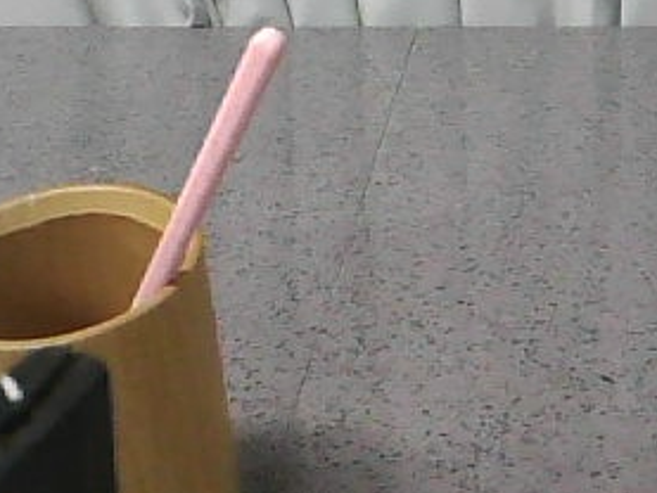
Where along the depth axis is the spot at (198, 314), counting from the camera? I'd say 34.9 centimeters.
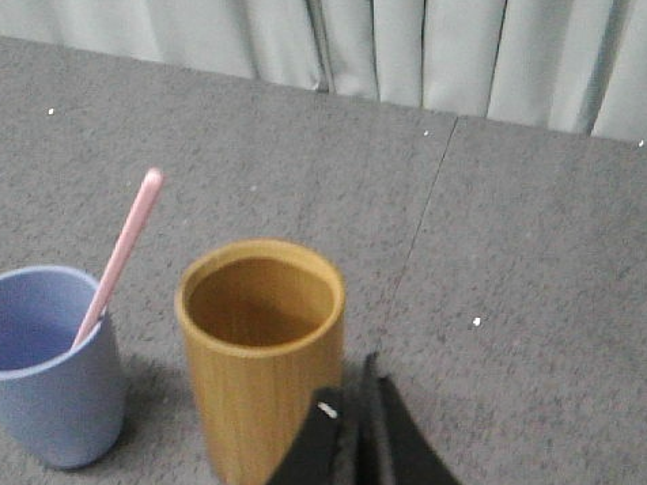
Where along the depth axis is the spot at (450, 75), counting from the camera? I'd say 70.0 centimeters.
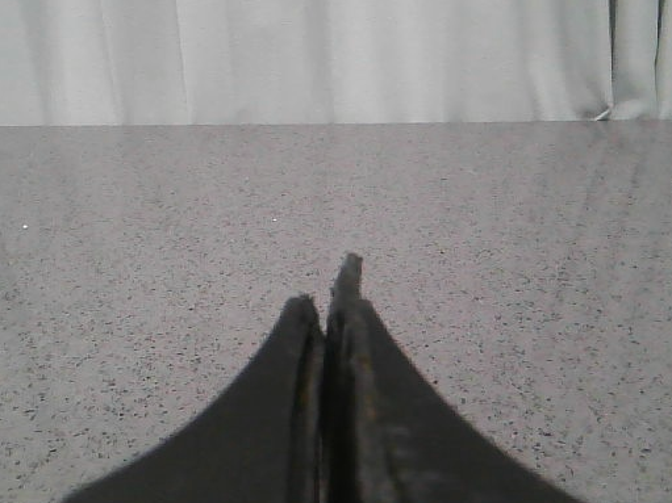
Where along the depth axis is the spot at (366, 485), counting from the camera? I'd say 7.1 centimeters.
